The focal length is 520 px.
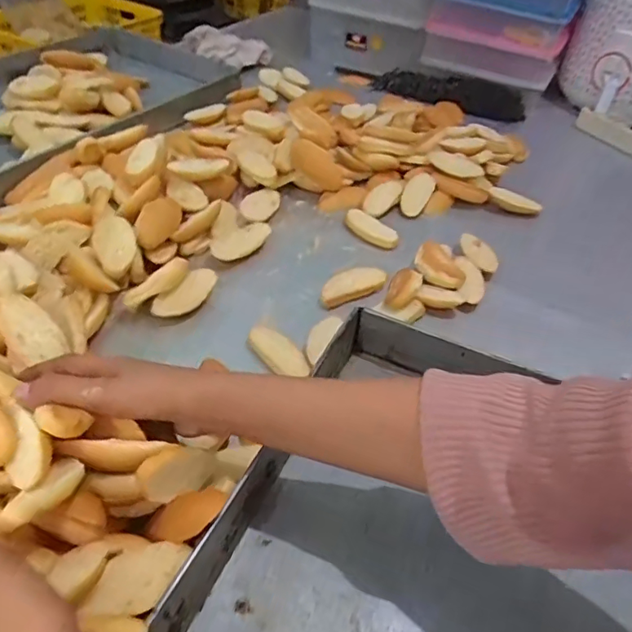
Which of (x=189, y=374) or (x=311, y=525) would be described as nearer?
(x=189, y=374)

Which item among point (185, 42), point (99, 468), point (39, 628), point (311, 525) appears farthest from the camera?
point (185, 42)

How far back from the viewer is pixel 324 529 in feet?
1.442

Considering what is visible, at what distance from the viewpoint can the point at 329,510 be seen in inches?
17.99

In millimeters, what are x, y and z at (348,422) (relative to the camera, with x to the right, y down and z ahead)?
(23, 74, 356)

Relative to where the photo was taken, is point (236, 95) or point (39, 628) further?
point (236, 95)

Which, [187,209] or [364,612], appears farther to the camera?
[187,209]

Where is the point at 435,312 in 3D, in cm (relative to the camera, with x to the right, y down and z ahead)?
(15.2, -0.4, 65.6)

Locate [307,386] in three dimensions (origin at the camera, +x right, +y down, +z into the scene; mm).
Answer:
(-6, 51, 370)

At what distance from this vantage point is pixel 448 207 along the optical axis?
841 millimetres

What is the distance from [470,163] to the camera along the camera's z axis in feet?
2.797

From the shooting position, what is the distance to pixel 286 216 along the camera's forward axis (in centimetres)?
78.4

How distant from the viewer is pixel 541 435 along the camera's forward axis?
0.300m

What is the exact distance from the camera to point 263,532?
1.411 feet

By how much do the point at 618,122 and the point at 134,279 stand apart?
40.08 inches

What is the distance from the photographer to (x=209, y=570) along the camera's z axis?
385 millimetres

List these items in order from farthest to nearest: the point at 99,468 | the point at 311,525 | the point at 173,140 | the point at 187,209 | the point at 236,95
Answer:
the point at 236,95, the point at 173,140, the point at 187,209, the point at 311,525, the point at 99,468

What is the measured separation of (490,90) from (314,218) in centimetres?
64.8

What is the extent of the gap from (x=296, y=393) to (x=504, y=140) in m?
0.808

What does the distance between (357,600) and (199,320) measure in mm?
388

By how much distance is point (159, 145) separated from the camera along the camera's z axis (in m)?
0.810

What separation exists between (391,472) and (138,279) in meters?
0.443

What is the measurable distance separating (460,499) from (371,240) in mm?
475
